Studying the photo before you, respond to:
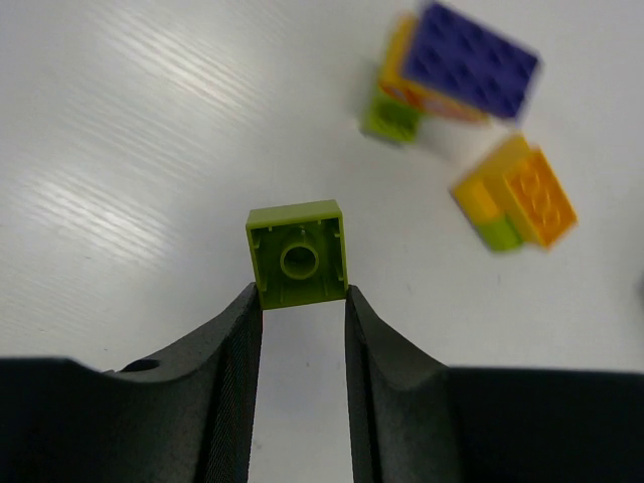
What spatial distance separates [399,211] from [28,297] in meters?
0.234

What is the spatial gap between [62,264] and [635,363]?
1.579ft

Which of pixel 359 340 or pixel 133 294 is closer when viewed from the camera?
pixel 359 340

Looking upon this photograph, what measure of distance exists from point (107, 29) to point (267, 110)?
0.091 meters

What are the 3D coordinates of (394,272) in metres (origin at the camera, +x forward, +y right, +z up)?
(0.280, 0.053, -0.020)

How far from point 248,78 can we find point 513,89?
141 mm

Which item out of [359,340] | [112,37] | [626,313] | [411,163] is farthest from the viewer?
[626,313]

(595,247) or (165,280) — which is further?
(595,247)

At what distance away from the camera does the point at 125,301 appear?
0.783 feet

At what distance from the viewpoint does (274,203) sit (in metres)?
0.247

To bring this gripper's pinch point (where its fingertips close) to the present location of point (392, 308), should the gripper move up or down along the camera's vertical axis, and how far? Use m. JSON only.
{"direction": "down", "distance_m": 0.029}

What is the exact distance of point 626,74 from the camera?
0.949 ft

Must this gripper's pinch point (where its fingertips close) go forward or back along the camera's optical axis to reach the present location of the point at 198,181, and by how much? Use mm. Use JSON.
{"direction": "forward", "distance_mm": 84}

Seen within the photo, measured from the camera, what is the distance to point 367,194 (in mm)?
261

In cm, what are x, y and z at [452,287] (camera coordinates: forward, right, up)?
(29.6, 9.9, -3.3)

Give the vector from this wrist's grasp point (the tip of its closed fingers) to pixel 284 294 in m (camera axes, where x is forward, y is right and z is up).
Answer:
(0.004, -0.008, -0.002)

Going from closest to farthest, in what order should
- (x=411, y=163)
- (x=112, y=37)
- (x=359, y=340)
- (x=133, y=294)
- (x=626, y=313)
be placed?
(x=359, y=340)
(x=112, y=37)
(x=133, y=294)
(x=411, y=163)
(x=626, y=313)

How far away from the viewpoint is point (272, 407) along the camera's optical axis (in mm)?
59

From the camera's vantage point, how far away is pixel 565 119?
0.936 feet

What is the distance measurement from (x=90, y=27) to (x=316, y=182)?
0.480 feet

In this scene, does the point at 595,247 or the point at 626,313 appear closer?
the point at 595,247

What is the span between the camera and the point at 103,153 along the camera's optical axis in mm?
217

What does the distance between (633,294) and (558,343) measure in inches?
3.30

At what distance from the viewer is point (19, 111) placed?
0.203m

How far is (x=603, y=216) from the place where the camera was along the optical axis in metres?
0.317

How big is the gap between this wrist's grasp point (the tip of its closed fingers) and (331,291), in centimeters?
1.2

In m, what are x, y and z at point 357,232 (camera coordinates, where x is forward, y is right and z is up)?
(0.266, 0.025, 0.008)
